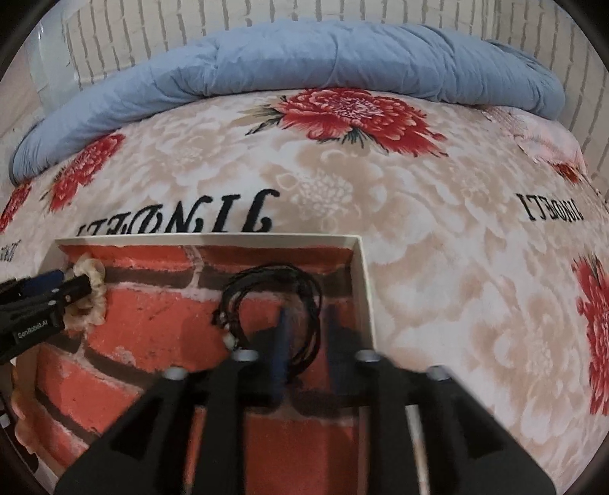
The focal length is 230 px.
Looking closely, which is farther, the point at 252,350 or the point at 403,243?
the point at 403,243

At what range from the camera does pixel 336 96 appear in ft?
1.19

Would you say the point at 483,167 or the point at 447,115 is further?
the point at 447,115

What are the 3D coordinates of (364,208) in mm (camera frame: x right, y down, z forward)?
(49, -35, 191)

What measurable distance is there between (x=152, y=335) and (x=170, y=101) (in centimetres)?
48.7

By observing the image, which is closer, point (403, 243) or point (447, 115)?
point (403, 243)

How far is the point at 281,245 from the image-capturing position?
0.15 meters

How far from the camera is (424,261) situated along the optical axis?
16.0 cm

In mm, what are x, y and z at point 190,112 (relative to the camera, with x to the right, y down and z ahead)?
(-220, -262, 355)

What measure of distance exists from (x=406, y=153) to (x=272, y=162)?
0.520 ft

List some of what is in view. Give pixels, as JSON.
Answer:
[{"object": "black cord bracelet", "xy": [267, 301]}]

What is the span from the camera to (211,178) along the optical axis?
0.23 meters

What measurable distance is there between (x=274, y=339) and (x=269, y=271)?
7.4 centimetres

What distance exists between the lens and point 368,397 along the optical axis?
6.6 centimetres

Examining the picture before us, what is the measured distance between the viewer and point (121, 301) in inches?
5.83

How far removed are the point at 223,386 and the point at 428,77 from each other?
1.864ft

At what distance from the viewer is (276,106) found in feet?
1.13

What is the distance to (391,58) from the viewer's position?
33.0 cm
